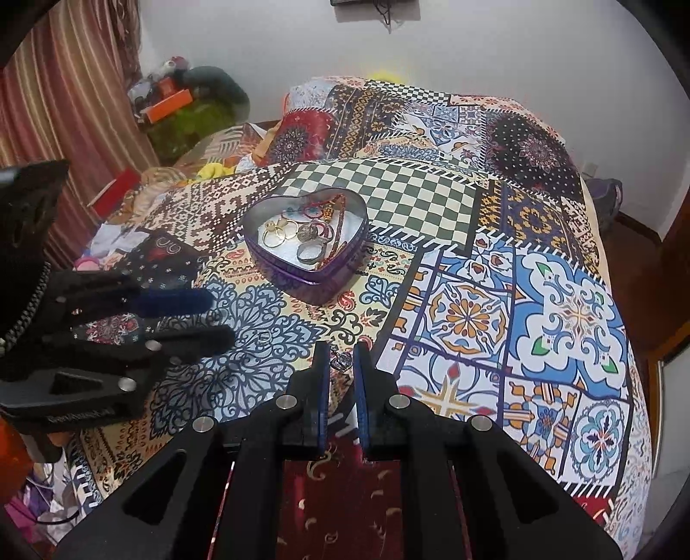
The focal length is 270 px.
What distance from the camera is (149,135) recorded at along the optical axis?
1.204m

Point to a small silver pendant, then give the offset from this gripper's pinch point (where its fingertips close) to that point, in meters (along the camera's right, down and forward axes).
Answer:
(341,361), offset (0.002, 0.008, 0.023)

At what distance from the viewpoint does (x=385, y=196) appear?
0.826ft

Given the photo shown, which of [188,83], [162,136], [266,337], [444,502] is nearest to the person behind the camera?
[444,502]

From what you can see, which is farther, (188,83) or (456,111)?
(188,83)

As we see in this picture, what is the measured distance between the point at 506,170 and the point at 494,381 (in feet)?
1.537

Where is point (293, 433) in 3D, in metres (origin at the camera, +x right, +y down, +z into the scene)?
(-0.012, 0.043, 0.067)

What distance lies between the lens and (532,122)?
0.426m

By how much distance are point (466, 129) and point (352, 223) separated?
524 millimetres

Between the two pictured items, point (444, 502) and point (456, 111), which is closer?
point (444, 502)

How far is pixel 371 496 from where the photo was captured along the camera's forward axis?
0.088 metres

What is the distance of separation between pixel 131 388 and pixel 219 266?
0.488ft

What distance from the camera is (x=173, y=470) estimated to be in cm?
4.9

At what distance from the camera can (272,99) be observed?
4.323 ft

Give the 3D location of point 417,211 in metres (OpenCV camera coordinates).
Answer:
(0.076, -0.069, 0.237)

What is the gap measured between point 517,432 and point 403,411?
0.089m

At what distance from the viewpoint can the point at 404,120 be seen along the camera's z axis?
0.477 meters

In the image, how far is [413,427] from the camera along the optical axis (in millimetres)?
66
